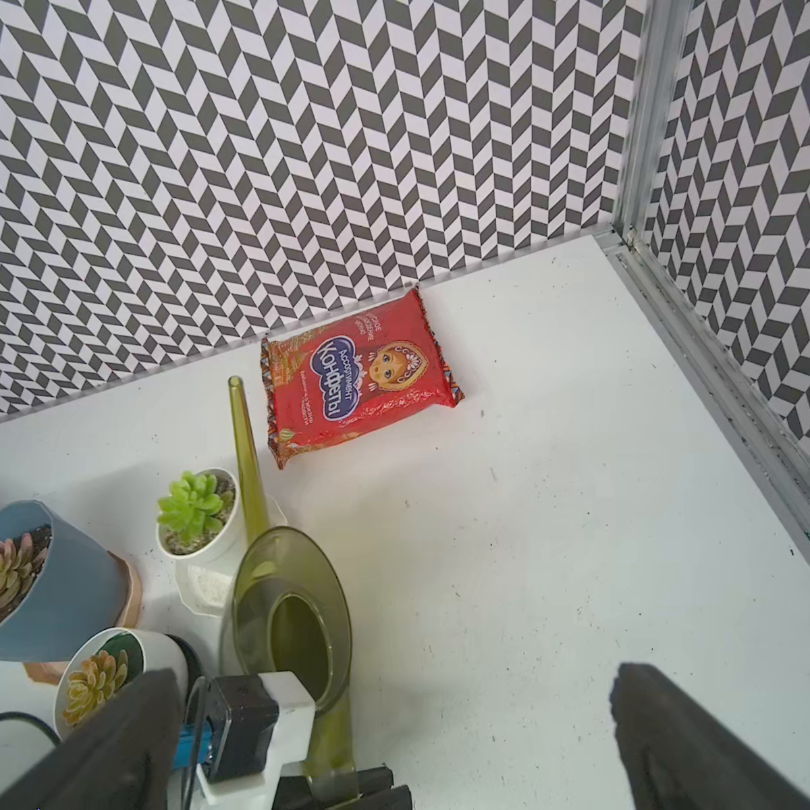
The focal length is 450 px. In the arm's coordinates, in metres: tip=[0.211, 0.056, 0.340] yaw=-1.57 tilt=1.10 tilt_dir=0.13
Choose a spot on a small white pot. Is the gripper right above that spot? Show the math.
Small white pot: pixel (162, 653)
Spot straight below the gripper: (466, 743)
Gap right in the picture ≈ -0.261 m
Gap up in the picture ≈ 0.061 m
Picture right, in the arm's axes = (cos(yaw), sin(yaw)) = (cos(-1.57), sin(-1.57)) = (0.001, -1.000)
Picture up, in the arm's axes = (-sin(yaw), cos(yaw)) = (1.000, 0.001)
Move = gap right × picture right + gap up × picture up = -0.261 × (0.001, -1.000) + 0.061 × (1.000, 0.001) = (0.061, 0.261) m
Target = tip + move = (0.211, 0.056) + (0.061, 0.261) = (0.272, 0.317) m
Distance to move = √(0.061² + 0.261²) = 0.268 m
Lined up (within 0.02 m)? 0.268 ≥ 0.02, so no
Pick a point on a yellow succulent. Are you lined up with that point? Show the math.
Yellow succulent: pixel (99, 676)
Spot straight below the gripper: (466, 743)
Gap right in the picture ≈ -0.300 m
Gap up in the picture ≈ 0.041 m
Picture right, in the arm's axes = (cos(yaw), sin(yaw)) = (cos(-1.57), sin(-1.57)) = (0.001, -1.000)
Picture up, in the arm's axes = (-sin(yaw), cos(yaw)) = (1.000, 0.001)
Move = gap right × picture right + gap up × picture up = -0.300 × (0.001, -1.000) + 0.041 × (1.000, 0.001) = (0.041, 0.300) m
Target = tip + move = (0.211, 0.056) + (0.041, 0.300) = (0.252, 0.356) m
Distance to move = √(0.041² + 0.300²) = 0.303 m
Lined up (within 0.02 m)? 0.303 ≥ 0.02, so no
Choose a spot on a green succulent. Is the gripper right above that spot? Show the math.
Green succulent: pixel (194, 510)
Spot straight below the gripper: (466, 743)
Gap right in the picture ≈ -0.231 m
Gap up in the picture ≈ 0.171 m
Picture right, in the arm's axes = (cos(yaw), sin(yaw)) = (cos(-1.57), sin(-1.57)) = (0.001, -1.000)
Picture up, in the arm's axes = (-sin(yaw), cos(yaw)) = (1.000, 0.001)
Move = gap right × picture right + gap up × picture up = -0.231 × (0.001, -1.000) + 0.171 × (1.000, 0.001) = (0.171, 0.231) m
Target = tip + move = (0.211, 0.056) + (0.171, 0.231) = (0.382, 0.287) m
Distance to move = √(0.171² + 0.231²) = 0.287 m
Lined up (within 0.02 m)? 0.287 ≥ 0.02, so no
